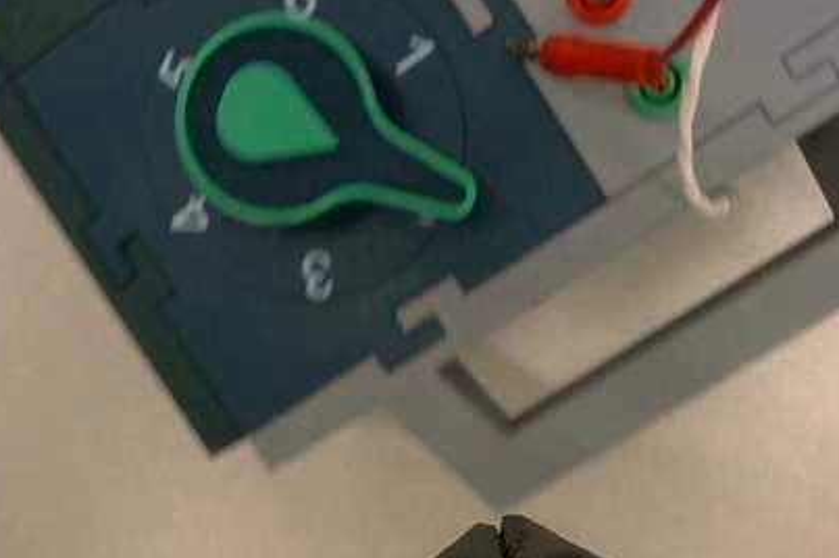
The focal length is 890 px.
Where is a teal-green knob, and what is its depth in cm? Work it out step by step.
Location: (290, 123)
Endpoints: (323, 24), (328, 212)
Size in pixels = √((328 - 323)² + (212 - 24)²) = 188 px
Physical size ≈ 3.7 cm
Distance = focal length × physical size / size in pixels = 890 × 3.7 / 188 = 17.5 cm
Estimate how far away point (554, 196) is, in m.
0.192
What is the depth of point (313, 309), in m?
0.201
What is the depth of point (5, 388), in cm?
30.6
